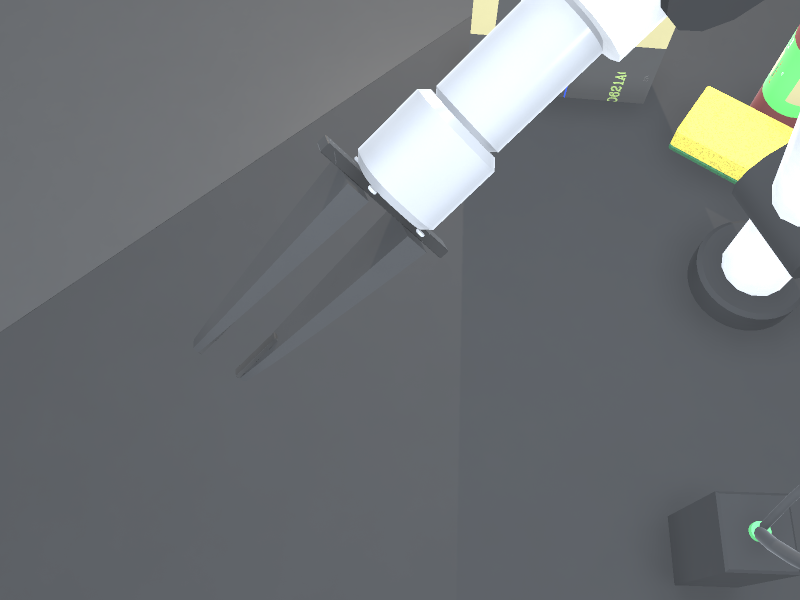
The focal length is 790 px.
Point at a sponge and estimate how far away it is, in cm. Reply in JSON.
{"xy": [727, 135], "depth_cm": 79.0}
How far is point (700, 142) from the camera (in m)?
0.788
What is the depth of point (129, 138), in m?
1.573
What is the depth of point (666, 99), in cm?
84.9
